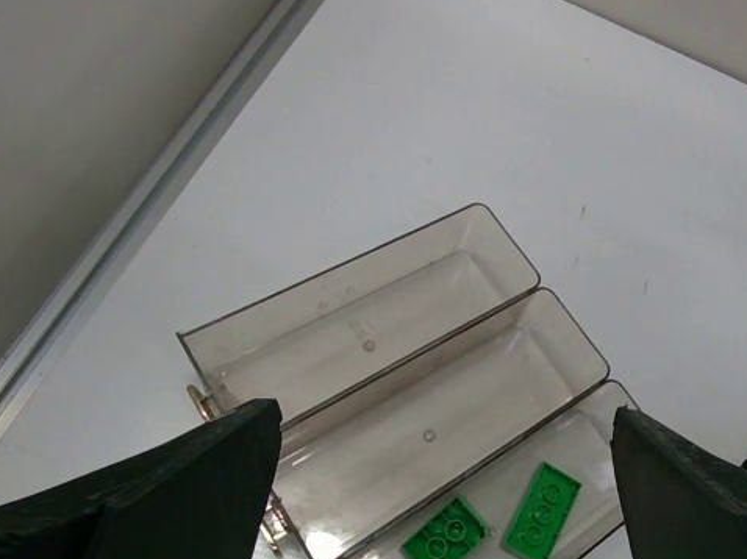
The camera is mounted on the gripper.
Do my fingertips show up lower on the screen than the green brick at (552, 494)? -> no
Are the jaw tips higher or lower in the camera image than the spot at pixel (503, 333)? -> lower
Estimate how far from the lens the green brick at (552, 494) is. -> 0.420 metres
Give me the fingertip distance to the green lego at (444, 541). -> 0.261 metres
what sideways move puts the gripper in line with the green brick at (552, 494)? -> right: 0.063 metres
